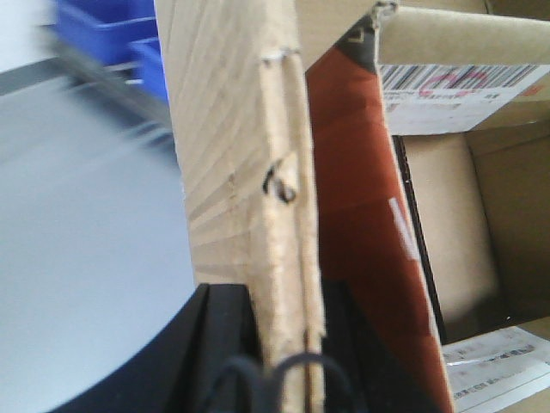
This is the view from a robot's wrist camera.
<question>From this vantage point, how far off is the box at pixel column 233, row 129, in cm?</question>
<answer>About 10.9 cm from the camera.</answer>
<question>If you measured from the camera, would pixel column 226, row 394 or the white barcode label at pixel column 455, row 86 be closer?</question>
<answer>Looks like pixel column 226, row 394.</answer>
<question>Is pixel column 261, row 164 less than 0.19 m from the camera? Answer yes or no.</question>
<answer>Yes.</answer>
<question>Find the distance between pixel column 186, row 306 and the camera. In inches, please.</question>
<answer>I'd say 3.7 in.</answer>
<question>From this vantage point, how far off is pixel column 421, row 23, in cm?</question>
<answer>That's 15.9 cm.</answer>
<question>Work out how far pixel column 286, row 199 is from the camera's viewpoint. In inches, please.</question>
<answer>Looks like 3.3 in.</answer>
